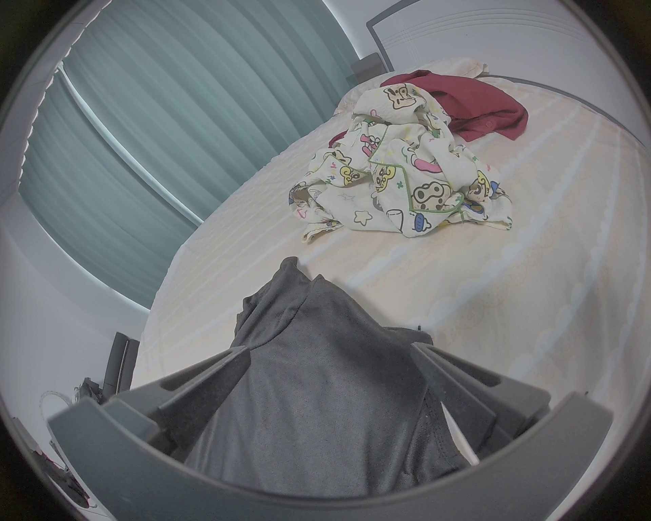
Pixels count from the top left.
Pixel <218, 167> appears at a camera distance of 109.5 centimeters.
In this photo, of pixel <203, 264> and pixel <420, 188>, the more distant one is pixel <203, 264>.
The distance between the camera and pixel <165, 294> comes out to 66.2 centimeters.
The estimated depth of pixel <262, 346> from the camera is 18.4 centimeters.
The camera sees pixel <428, 354> at a depth of 7.3 centimeters.
The range from the camera to pixel <268, 198> is 51.4 centimeters.
The 3D distance between pixel <420, 188> and pixel <203, 264> comes to 62.4 centimeters.
